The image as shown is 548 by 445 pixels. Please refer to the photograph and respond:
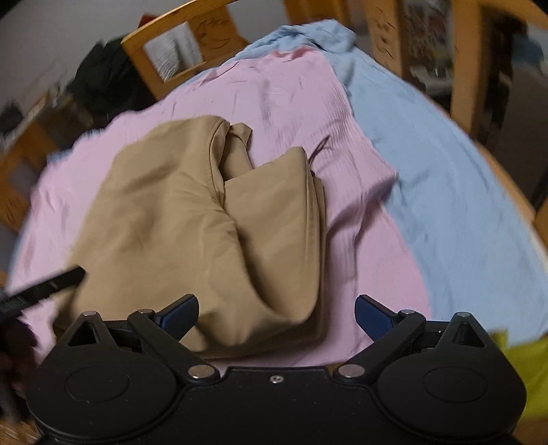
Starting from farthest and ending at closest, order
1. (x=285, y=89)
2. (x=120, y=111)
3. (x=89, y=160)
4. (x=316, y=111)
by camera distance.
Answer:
1. (x=120, y=111)
2. (x=89, y=160)
3. (x=285, y=89)
4. (x=316, y=111)

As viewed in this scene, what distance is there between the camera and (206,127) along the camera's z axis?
0.304 m

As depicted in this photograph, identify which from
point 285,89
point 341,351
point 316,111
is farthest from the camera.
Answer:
point 285,89

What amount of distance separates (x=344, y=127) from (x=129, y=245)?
0.298m

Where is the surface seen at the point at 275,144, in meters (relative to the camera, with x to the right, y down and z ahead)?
(-0.004, -0.124, 0.336)

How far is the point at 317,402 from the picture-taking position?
0.151ft

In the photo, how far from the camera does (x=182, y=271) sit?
0.203 metres

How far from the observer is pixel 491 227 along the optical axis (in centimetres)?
18.8

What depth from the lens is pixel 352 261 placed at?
0.218 meters

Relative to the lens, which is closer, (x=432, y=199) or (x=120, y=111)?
(x=432, y=199)

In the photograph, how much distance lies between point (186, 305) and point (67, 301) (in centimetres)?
17.4

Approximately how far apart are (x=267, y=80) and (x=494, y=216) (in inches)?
18.80

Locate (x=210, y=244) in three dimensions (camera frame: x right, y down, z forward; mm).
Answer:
(-52, 8, 192)

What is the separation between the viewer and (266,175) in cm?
23.4

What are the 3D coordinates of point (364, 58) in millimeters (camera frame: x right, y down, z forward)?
(186, -382, 431)

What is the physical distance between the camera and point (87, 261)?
216mm

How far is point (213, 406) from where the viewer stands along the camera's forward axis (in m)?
0.044

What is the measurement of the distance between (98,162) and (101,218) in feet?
1.320

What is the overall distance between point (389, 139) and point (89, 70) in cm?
117.4

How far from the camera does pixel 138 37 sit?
0.478 meters

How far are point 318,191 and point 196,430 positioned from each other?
0.697 ft

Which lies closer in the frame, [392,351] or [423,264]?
[392,351]

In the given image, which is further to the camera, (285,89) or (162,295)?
(285,89)
